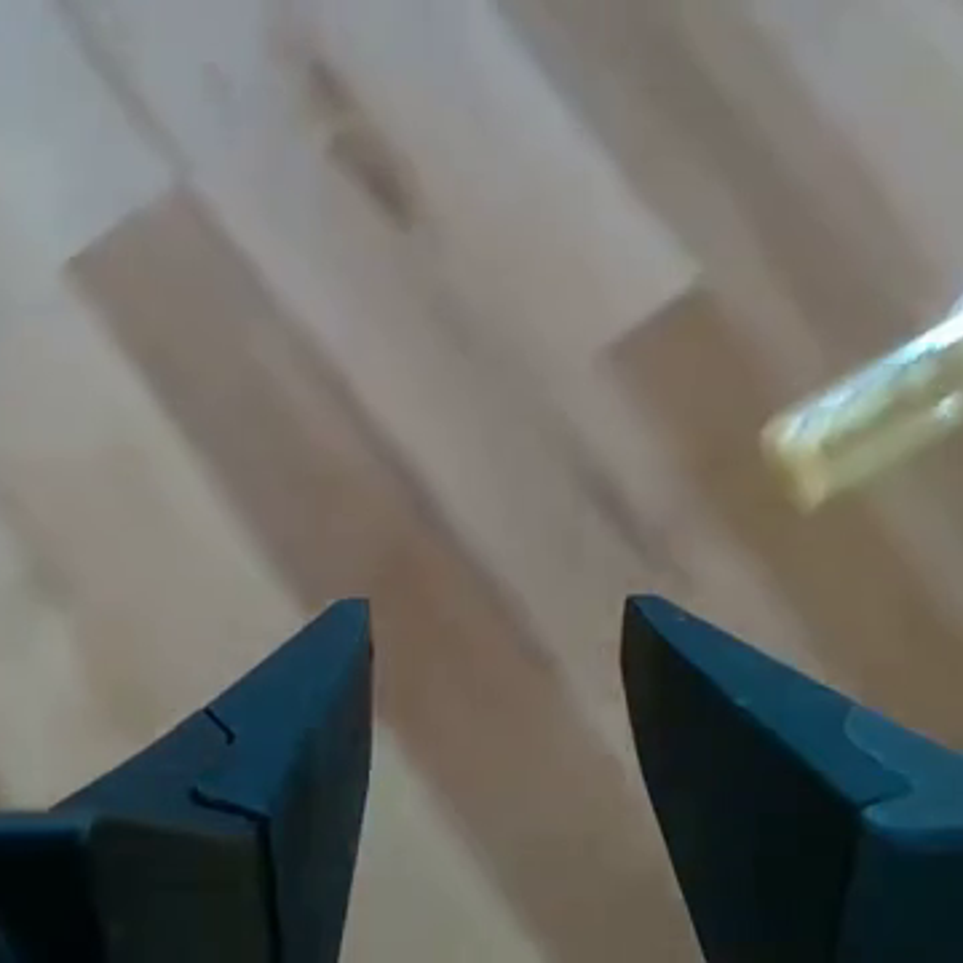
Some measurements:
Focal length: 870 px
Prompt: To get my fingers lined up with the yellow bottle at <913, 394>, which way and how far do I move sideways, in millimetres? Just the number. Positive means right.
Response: 111

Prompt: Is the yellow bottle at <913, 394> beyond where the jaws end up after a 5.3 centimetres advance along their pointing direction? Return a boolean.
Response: true

